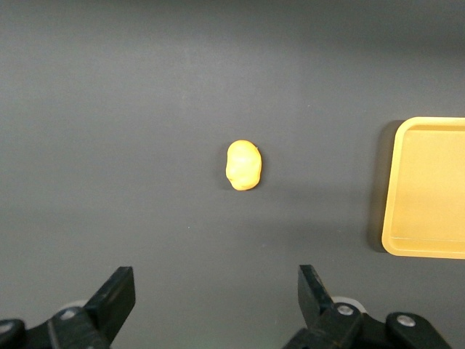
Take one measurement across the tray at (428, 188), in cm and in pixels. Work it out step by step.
True size ≈ 26.4 cm
Opposite edges: (423, 117), (423, 257)
Size in pixels = 257 - 117 = 140 px
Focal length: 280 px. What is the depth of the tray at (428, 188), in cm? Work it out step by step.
Depth = focal length * true size / size in pixels = 280 * 26.4 / 140 = 52.8 cm
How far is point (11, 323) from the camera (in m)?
0.100
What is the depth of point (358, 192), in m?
0.542
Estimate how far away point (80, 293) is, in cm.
63.7
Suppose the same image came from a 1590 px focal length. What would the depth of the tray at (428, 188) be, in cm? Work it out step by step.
Depth = focal length * true size / size in pixels = 1590 * 26.4 / 140 = 299.8 cm
